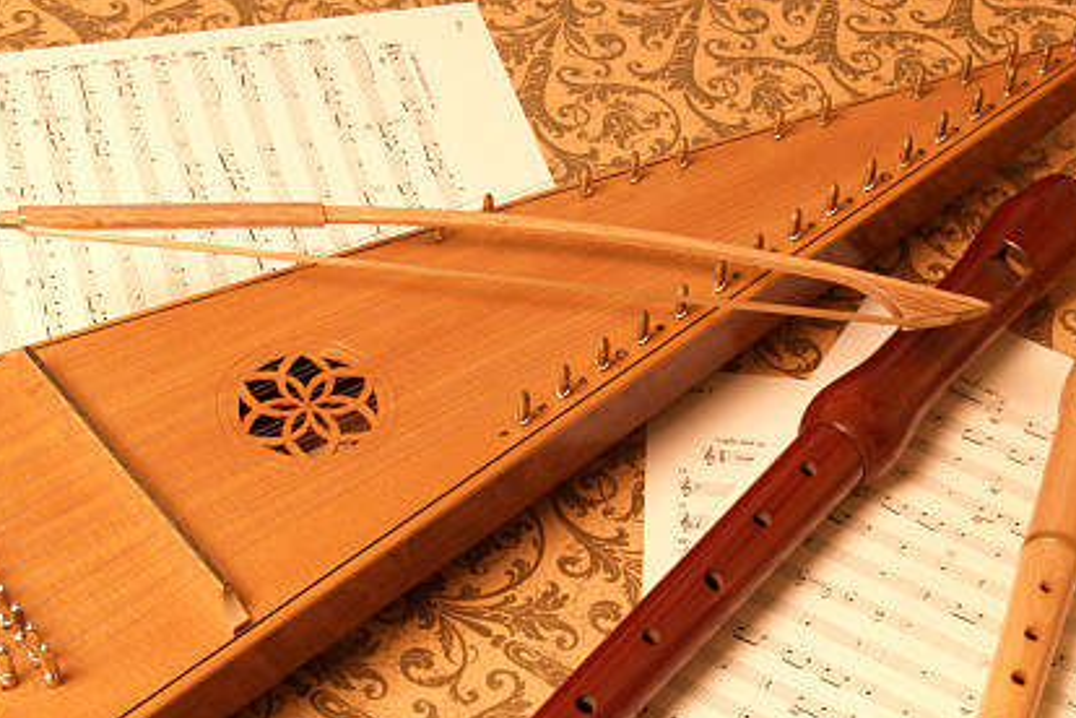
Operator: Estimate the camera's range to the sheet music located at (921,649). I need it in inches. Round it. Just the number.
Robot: 34
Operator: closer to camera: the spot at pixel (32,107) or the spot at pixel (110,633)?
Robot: spot at pixel (110,633)
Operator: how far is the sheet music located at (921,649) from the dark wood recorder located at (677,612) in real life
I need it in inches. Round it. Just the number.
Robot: 4
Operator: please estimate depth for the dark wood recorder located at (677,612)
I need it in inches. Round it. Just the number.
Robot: 32
